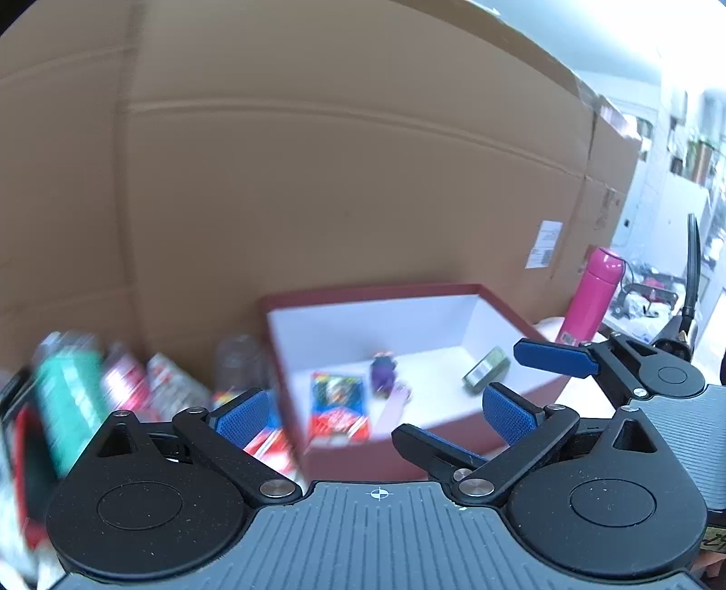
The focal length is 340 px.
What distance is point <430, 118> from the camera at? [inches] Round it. 13 inches
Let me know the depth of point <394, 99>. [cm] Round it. 30 centimeters
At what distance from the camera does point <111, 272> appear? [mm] 250 millimeters
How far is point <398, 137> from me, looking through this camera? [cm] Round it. 33 centimeters
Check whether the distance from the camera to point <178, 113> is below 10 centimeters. no
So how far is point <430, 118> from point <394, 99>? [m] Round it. 0.05 meters
